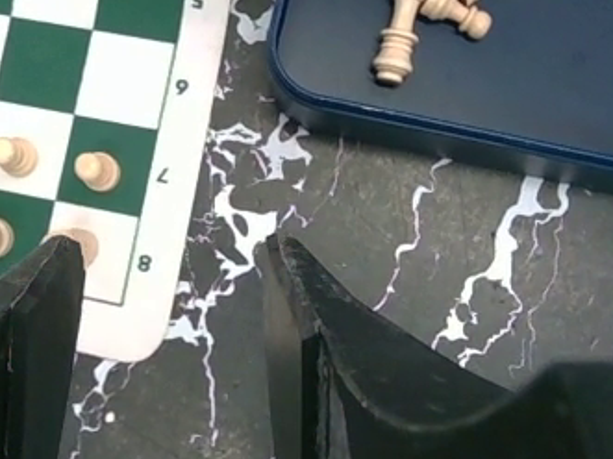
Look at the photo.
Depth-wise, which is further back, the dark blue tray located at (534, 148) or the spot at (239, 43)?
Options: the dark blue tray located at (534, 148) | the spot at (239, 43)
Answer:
the spot at (239, 43)
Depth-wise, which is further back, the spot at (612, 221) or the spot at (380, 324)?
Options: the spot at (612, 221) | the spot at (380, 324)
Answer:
the spot at (612, 221)
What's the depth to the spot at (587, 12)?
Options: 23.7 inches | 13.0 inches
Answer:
13.0 inches
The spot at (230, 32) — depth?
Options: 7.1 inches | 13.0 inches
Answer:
13.0 inches
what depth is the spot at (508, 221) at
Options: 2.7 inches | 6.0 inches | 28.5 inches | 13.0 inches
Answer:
13.0 inches
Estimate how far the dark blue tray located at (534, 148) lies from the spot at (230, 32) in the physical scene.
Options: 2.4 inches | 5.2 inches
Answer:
5.2 inches
